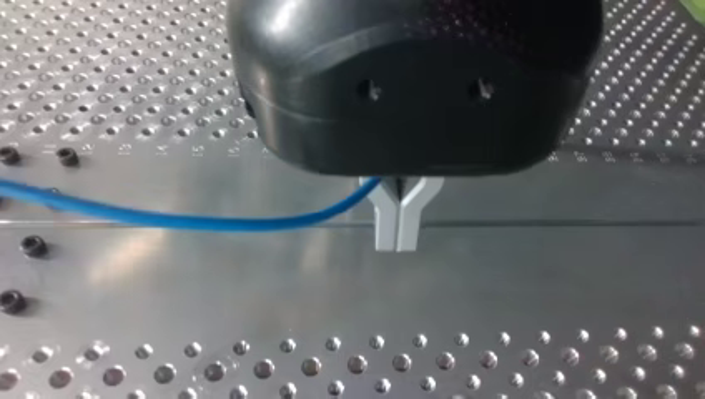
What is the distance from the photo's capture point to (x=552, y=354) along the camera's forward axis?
0.235 metres

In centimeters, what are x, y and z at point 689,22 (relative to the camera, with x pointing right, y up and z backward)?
(30.8, 18.0, -46.9)

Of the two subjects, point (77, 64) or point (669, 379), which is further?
point (77, 64)

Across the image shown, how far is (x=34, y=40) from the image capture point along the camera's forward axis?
346 mm

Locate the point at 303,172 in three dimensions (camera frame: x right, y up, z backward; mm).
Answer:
(-32, 25, -292)

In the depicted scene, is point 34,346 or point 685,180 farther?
point 685,180

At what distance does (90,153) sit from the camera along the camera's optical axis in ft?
0.931

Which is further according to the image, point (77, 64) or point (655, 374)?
point (77, 64)

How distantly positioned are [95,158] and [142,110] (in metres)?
0.046

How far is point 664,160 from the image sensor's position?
0.335 meters

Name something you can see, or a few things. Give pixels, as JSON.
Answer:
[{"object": "blue cable", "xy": [192, 221]}]

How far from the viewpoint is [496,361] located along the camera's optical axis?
23.0 centimetres

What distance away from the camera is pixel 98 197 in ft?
0.868

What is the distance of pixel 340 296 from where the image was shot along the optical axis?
24.2cm

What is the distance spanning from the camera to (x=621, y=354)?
23.9cm

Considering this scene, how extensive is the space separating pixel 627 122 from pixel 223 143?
0.278 m

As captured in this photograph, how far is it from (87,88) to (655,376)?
35.5 cm

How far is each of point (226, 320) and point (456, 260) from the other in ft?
0.389
